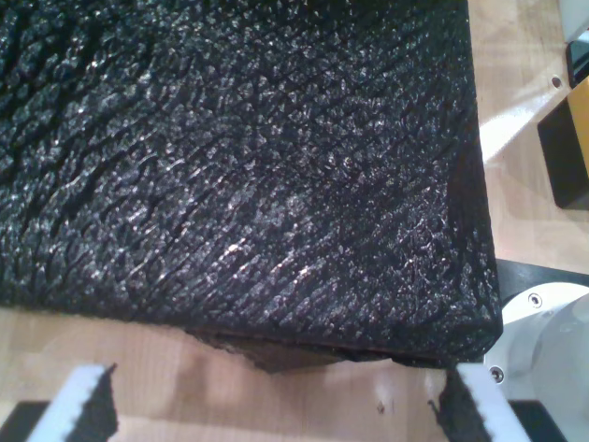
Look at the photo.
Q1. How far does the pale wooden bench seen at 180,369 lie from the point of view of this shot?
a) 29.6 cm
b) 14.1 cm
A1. a)

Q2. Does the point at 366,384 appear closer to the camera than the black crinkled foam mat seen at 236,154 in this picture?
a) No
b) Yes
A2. a)

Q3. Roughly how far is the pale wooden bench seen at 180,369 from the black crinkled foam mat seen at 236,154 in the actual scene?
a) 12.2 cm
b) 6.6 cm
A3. a)

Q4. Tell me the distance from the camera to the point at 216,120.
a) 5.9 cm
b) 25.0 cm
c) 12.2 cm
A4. b)

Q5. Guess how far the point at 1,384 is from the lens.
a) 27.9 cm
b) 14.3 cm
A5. a)

